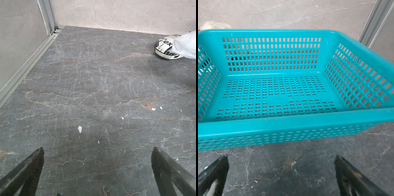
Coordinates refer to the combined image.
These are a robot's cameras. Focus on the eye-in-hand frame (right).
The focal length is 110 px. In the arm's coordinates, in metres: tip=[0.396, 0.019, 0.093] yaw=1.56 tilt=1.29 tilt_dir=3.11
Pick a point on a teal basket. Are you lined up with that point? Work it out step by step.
Teal basket: at (284, 126)
Going straight down, the gripper lands at: (280, 184)
Error right in the image ≈ 0.000 m
Error up in the image ≈ 0.020 m
Image right, in the arm's axes = (cos(yaw), sin(yaw)) = (cos(1.56), sin(1.56)) = (0.011, 1.000)
Image up, in the arm's axes = (-sin(yaw), cos(yaw)) = (-1.000, 0.011)
Move = error right × image right + error up × image up = 0.000 × (0.011, 1.000) + 0.020 × (-1.000, 0.011) = (-0.020, 0.000) m
Goal = tip + move = (0.396, 0.019) + (-0.020, 0.000) = (0.376, 0.019) m
Length of the move = √((-0.020)² + 0.000²) = 0.02000 m
Lined up (within 0.02 m)? 0.02000 ≥ 0.02, so no
